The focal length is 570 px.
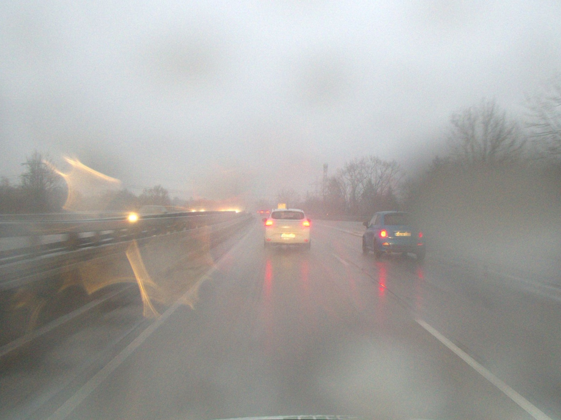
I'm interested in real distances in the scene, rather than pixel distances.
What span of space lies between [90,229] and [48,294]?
4.17 feet

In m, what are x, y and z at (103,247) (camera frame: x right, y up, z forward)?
(-3.48, -0.71, 11.25)

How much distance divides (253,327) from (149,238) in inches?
410

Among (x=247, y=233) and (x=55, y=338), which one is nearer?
(x=55, y=338)

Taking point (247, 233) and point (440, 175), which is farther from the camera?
point (247, 233)

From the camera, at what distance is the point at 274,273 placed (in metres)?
19.5

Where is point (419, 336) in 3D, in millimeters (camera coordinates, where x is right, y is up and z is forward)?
(1720, -1497, 6941)

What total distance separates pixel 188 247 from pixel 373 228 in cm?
698

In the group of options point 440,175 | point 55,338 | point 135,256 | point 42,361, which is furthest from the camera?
point 440,175

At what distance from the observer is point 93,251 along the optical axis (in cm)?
992

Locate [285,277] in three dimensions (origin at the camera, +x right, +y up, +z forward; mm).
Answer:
(184, -2201, 19482)

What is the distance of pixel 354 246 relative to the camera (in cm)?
1692

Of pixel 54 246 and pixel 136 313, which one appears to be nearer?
pixel 136 313

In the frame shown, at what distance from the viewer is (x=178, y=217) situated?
22577 mm

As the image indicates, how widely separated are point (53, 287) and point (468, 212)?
38.6 feet

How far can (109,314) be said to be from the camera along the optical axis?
27.4ft

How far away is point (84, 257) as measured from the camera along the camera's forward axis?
32.7ft

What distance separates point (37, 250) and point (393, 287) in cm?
1091

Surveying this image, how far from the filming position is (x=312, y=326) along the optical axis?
298 inches

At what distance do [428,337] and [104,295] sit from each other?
5.20m

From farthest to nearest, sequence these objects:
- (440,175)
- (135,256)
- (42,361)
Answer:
1. (440,175)
2. (135,256)
3. (42,361)

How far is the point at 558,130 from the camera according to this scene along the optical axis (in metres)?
25.7

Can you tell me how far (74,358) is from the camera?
235 inches
